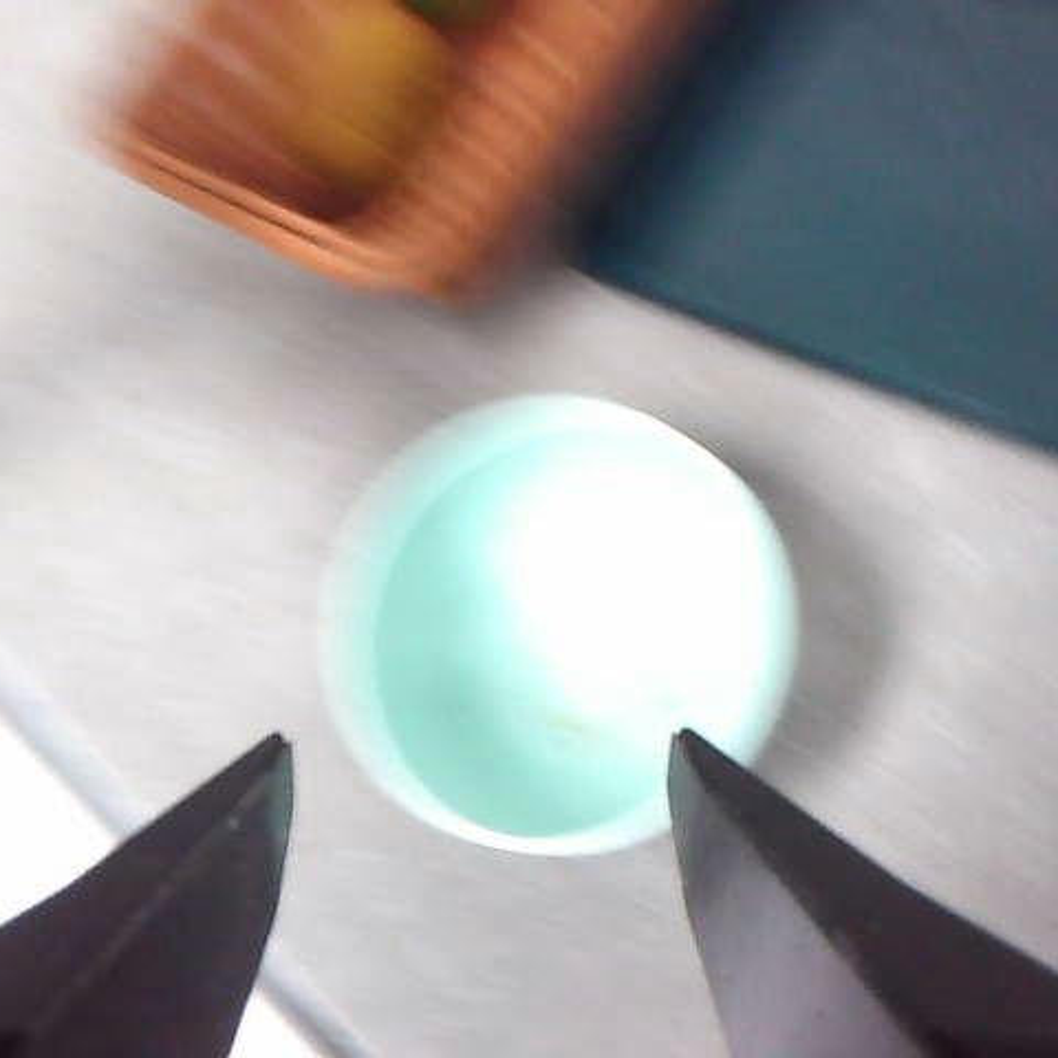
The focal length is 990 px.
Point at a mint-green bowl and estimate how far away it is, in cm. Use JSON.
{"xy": [558, 589], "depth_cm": 32.1}
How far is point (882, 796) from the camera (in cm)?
26.4
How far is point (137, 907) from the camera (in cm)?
8.2
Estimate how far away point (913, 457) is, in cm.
29.4
